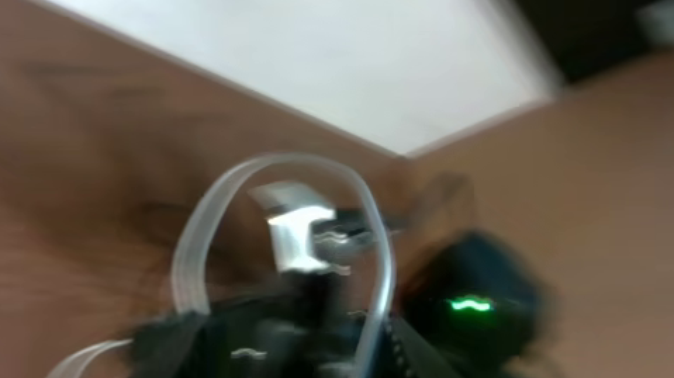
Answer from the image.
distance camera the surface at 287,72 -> Roughly 72.1 cm
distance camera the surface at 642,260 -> Roughly 90.1 cm
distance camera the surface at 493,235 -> Roughly 105.9 cm
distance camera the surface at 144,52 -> Roughly 57.4 cm
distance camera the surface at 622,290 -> Roughly 91.0 cm
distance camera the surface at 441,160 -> Roughly 115.8 cm
